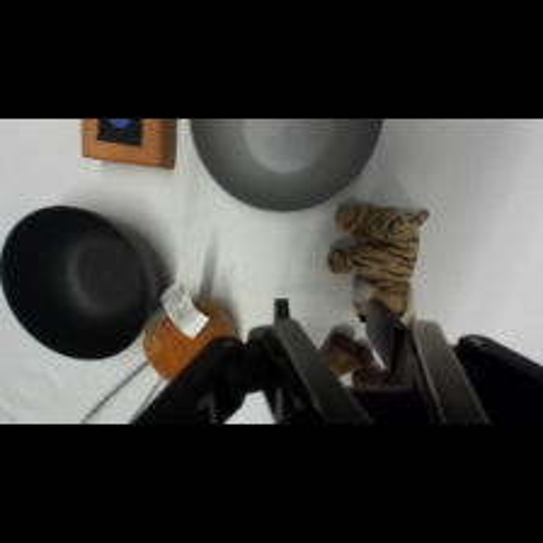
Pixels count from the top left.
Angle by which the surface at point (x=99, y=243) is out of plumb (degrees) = 86
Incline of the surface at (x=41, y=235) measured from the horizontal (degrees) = 64
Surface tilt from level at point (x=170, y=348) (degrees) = 8
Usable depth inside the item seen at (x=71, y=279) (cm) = 5.9
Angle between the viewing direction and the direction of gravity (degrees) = 14
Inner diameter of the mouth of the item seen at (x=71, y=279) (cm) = 16.5
